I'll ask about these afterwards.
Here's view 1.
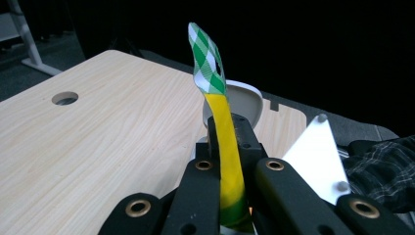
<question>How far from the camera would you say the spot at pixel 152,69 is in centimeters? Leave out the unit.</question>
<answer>58.9</answer>
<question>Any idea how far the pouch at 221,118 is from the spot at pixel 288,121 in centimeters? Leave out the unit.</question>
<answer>47.5</answer>
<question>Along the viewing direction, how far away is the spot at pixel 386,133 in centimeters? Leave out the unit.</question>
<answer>161.0</answer>
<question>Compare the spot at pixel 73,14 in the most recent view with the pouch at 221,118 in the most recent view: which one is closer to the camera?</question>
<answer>pouch at 221,118 in the most recent view</answer>
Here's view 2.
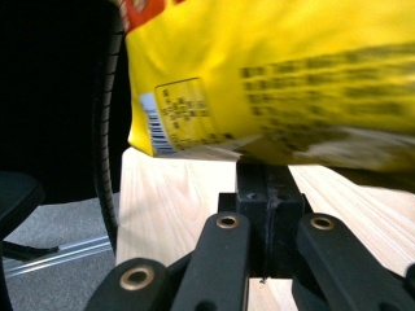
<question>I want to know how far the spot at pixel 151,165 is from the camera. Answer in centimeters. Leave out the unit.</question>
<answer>36.0</answer>
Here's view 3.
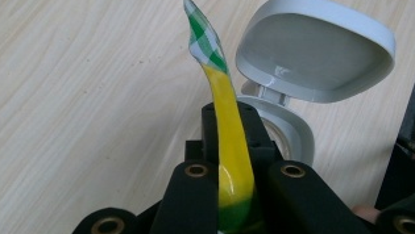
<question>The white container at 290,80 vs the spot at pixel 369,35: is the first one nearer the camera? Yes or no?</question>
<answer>no</answer>
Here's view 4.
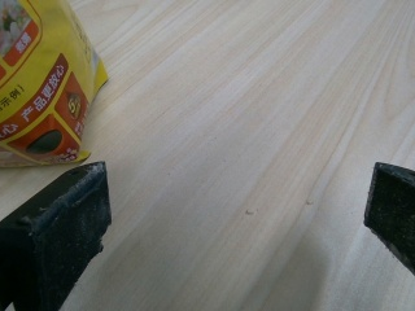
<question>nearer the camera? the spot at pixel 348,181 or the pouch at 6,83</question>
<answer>pouch at 6,83</answer>
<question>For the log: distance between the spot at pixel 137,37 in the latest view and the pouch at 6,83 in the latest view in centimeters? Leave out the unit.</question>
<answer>10.7</answer>
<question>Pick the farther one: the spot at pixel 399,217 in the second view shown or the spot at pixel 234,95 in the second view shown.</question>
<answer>spot at pixel 399,217 in the second view shown</answer>
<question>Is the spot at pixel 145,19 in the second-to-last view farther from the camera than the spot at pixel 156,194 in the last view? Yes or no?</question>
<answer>yes</answer>
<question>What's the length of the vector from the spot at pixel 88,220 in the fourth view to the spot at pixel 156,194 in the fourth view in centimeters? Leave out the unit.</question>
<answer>4.6</answer>
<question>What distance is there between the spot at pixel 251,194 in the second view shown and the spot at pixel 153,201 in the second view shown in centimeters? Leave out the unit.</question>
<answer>22.9</answer>
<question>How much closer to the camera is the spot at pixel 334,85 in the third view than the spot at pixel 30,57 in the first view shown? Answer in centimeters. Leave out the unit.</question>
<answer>138.3</answer>
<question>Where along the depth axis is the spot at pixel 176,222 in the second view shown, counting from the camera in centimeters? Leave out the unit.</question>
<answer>26.3</answer>
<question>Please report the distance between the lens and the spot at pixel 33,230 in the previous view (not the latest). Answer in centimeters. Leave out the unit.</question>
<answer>24.4</answer>
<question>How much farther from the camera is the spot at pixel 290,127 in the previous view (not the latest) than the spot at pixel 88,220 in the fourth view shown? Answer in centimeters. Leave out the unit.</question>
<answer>12.8</answer>
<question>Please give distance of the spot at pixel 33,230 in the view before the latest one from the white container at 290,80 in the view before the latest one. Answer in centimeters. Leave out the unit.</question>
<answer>24.4</answer>
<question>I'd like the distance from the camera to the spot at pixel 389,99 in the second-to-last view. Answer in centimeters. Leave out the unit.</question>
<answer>32.8</answer>
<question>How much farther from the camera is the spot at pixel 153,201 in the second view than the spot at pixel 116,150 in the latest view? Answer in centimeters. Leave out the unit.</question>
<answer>16.4</answer>
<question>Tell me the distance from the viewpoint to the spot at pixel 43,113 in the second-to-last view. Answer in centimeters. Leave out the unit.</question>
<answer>26.7</answer>
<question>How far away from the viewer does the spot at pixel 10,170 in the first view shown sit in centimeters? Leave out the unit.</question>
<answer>31.6</answer>
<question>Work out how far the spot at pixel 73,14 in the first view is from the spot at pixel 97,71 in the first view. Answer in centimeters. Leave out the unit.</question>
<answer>108.7</answer>
